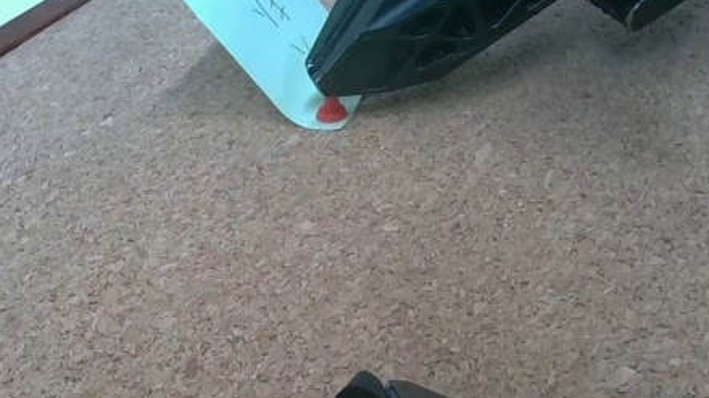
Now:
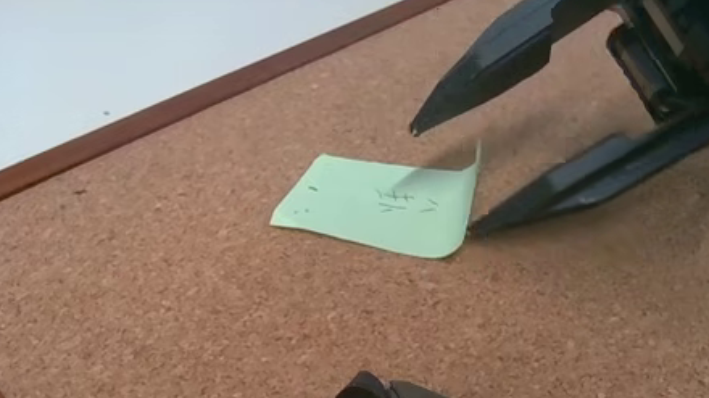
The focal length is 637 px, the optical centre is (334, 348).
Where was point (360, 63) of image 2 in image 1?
[30, 65]
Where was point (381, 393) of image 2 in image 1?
on the gripper
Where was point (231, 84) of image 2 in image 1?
out of view
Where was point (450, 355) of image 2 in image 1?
out of view
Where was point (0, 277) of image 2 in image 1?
out of view
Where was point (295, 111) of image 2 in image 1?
out of view
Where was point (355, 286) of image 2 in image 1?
out of view
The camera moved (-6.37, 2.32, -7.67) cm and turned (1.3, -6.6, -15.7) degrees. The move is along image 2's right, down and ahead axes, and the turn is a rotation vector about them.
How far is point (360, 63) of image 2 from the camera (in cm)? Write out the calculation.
Match in image 1: (30, 65)
Lens distortion: small
Without the rotation = (30, 65) rotated by (-1.3, 6.6, 15.7) degrees = (197, 34)
Parallax in x = 197 - 360 = -163 px
Pixels from centre = 197 - 334 = -137 px
Depth = (focal length × move right - pixels from centre × move ahead) / parallax = (637 × (-6.37) - (-137) × (-7.67)) / (-163) = (-4057.69 - 1050.79) / (-163) = -5108.48 / (-163) = 31.3 cm
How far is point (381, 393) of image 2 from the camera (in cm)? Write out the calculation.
Match in image 1: it moves with the camera, so can't triangulate
Depth by eye ≈ 9.1 cm
